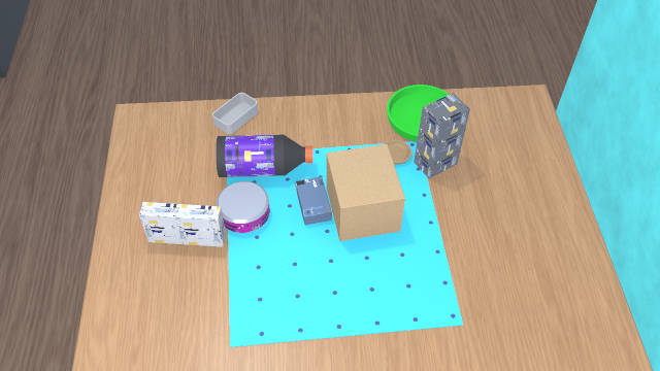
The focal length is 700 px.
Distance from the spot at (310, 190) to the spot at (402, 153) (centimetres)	19.1
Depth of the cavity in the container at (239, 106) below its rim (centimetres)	2.2
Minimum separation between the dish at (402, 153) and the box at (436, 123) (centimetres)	0.7
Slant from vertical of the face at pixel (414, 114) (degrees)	90
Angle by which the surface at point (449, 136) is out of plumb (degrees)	0
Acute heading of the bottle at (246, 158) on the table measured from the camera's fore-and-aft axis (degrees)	87
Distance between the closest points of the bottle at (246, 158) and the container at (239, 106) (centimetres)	5.0
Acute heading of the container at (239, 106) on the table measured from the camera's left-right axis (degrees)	51
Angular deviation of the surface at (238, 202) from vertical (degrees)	90
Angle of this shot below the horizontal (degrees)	52
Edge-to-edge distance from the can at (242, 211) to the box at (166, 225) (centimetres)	0.6
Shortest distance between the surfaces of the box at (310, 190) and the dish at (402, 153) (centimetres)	11.9
